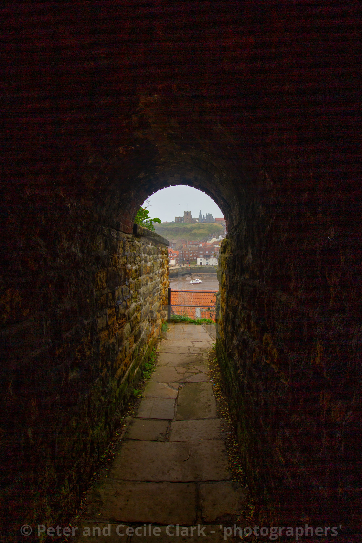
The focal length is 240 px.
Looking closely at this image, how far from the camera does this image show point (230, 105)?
152 cm

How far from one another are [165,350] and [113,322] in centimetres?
268

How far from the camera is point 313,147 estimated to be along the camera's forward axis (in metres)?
1.02

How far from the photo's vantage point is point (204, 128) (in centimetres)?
201

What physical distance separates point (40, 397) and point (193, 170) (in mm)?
3087

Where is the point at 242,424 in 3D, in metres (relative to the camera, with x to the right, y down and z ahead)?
(0.57, 1.42, 2.24)

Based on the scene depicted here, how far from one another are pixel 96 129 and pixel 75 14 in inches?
27.2

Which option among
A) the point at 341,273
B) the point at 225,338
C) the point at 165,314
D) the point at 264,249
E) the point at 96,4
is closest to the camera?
the point at 341,273

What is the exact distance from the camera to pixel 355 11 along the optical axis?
0.79 m

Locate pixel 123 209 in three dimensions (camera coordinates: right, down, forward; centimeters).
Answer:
(-76, -83, 321)

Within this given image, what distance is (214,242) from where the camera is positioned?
163ft

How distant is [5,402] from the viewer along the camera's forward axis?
116 centimetres

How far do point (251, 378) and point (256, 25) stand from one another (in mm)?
2206

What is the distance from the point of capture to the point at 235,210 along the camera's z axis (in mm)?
2975

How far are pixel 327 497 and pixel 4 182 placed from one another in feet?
6.35

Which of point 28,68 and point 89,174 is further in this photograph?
point 89,174

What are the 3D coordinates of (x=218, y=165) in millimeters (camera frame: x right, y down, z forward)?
(404, -1152, 2631)

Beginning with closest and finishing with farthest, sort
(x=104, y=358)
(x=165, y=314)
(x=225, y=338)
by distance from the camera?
(x=104, y=358)
(x=225, y=338)
(x=165, y=314)

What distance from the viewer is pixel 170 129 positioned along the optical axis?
88.2 inches

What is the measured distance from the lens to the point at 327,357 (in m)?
0.95

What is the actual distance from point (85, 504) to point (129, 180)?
122 inches

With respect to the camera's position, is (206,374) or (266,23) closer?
(266,23)

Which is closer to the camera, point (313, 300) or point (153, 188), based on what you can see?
point (313, 300)
